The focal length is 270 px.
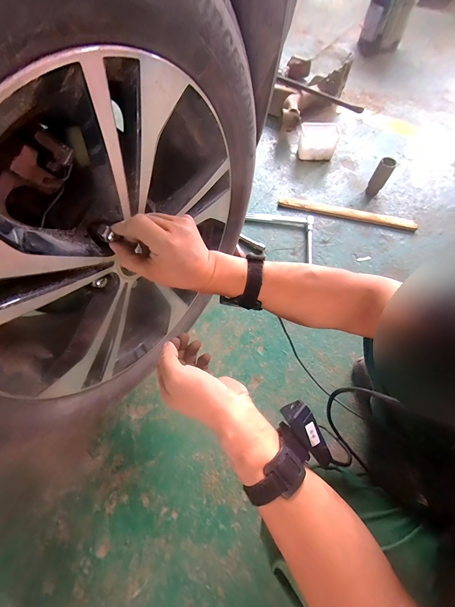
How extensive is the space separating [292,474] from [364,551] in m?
0.092

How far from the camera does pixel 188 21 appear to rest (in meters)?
0.245

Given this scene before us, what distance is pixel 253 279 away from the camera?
357 millimetres

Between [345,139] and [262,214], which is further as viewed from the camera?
[345,139]

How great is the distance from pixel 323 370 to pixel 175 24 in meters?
0.730

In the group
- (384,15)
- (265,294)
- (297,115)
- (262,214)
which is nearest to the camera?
(265,294)

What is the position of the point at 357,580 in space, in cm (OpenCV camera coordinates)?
(11.5, 24.4, 23.5)

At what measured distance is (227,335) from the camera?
2.554 ft

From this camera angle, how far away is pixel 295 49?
1658mm

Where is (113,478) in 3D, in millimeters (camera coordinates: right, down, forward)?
(-262, 399, 609)

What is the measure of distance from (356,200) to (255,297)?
0.910 metres

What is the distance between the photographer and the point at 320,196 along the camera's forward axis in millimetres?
1065

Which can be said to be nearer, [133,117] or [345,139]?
[133,117]

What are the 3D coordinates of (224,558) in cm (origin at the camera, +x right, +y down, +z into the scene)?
(-0.5, 52.2, 54.5)

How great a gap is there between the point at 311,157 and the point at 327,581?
127.0cm

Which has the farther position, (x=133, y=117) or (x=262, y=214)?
(x=262, y=214)

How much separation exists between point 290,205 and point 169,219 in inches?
31.54

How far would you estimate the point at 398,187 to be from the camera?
1102mm

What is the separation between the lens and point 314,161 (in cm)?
114.9

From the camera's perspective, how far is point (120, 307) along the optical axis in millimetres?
404

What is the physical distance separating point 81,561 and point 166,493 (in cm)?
19.3

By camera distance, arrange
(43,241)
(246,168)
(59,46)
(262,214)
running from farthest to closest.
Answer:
1. (262,214)
2. (246,168)
3. (43,241)
4. (59,46)

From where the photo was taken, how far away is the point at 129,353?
486mm
